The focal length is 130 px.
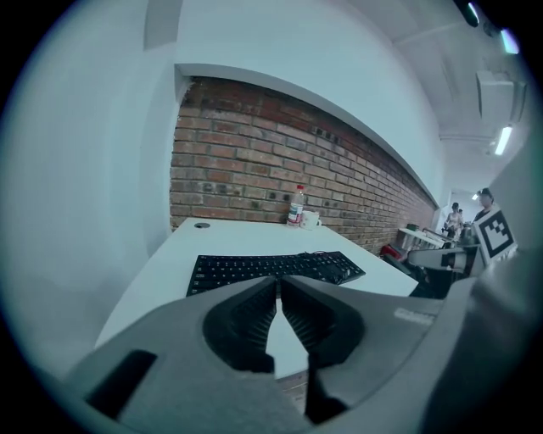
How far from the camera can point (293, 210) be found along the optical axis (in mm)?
638

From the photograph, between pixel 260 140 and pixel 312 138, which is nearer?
pixel 260 140

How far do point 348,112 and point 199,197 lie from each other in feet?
2.836

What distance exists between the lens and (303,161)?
66.3 cm

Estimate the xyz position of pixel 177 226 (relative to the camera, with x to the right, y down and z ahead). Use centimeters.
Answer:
(-49.7, 5.3, 56.4)

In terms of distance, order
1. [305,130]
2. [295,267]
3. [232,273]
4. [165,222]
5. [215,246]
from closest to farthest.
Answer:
1. [232,273]
2. [295,267]
3. [215,246]
4. [165,222]
5. [305,130]

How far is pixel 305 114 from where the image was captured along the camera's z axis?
0.585 meters

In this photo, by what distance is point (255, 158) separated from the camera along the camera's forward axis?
58.8cm

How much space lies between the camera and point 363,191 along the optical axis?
0.871 meters

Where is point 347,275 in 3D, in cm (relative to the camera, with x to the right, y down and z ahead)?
(19.0, 15.7, 29.5)

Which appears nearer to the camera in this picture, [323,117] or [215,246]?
[215,246]

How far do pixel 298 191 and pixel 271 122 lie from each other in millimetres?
373

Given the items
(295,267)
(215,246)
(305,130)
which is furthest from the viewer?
(305,130)

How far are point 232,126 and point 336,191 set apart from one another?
2.326ft

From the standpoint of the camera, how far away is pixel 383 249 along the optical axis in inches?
49.50

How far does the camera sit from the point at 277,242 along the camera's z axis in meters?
0.486

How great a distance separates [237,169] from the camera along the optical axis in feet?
1.904

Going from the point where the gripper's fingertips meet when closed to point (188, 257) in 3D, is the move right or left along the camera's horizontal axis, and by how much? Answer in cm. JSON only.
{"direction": "left", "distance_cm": 24.5}

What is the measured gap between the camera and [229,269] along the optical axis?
0.264 metres

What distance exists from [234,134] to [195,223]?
44.6 centimetres

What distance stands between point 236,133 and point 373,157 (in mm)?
1004

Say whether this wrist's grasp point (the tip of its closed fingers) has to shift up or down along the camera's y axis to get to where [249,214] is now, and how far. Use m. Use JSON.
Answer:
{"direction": "up", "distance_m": 0.062}

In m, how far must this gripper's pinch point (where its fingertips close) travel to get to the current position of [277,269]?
0.200

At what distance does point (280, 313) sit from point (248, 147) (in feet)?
2.088

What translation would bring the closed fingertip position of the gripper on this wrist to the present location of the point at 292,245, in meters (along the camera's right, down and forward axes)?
(0.058, 0.059, 0.376)

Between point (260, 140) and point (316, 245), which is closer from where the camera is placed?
point (316, 245)

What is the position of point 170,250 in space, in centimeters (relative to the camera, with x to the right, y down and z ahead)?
(-30.4, 10.0, 30.9)
